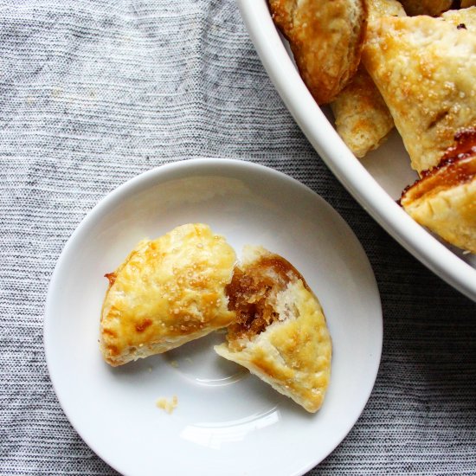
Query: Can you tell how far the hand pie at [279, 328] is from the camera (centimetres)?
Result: 39
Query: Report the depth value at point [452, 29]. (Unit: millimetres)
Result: 348
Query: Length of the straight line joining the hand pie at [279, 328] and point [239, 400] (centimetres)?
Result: 4
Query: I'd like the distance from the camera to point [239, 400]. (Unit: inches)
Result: 16
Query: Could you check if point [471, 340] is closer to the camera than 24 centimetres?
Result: no
